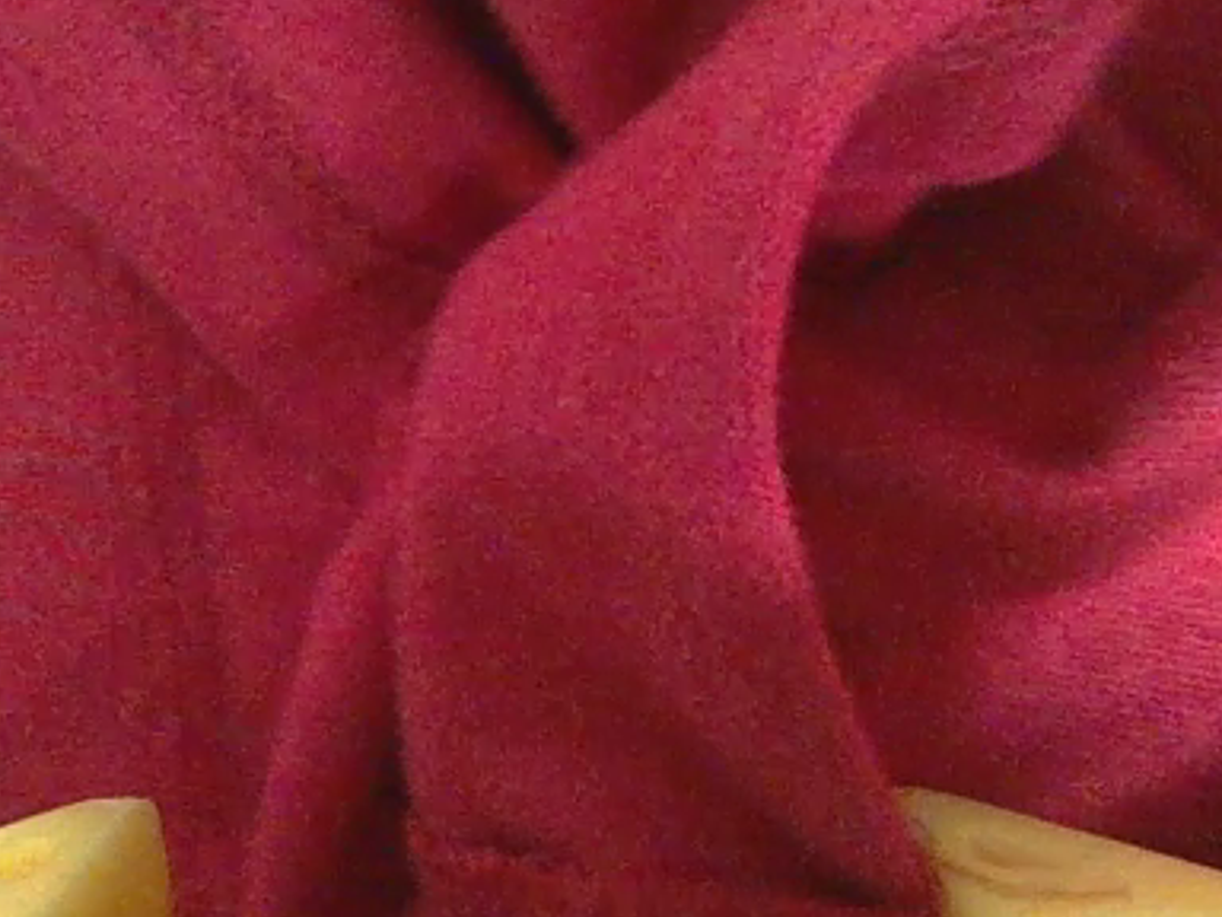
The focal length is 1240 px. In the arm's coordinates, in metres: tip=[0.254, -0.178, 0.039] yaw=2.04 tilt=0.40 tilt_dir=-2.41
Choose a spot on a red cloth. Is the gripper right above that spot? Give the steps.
Red cloth: pixel (708, 218)
Spot straight below the gripper: (505, 850)
Offset right in the picture ~ 0.015 m
Offset up in the picture ~ 0.046 m
Picture right, in the arm's axes = (cos(yaw), sin(yaw)) = (cos(2.04), sin(2.04)) = (-0.452, 0.892)
Picture up, in the arm's axes = (-sin(yaw), cos(yaw)) = (-0.892, -0.452)
Move = offset right * picture right + offset up * picture up = 0.015 * (-0.452, 0.892) + 0.046 * (-0.892, -0.452) = (-0.048, -0.007) m
Target = tip + move = (0.254, -0.178) + (-0.048, -0.007) = (0.206, -0.185) m
Length of the move = sqrt((-0.048)**2 + (-0.007)**2) = 0.049 m
Lined up (within 0.02 m)? 0.049 >= 0.02, so no
